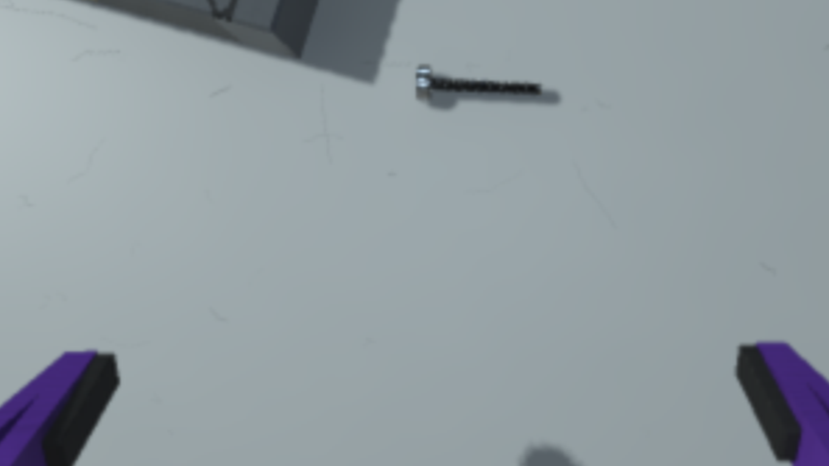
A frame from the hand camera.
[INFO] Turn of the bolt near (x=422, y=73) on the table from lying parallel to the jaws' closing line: 4 deg
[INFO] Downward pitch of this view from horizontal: 82 deg
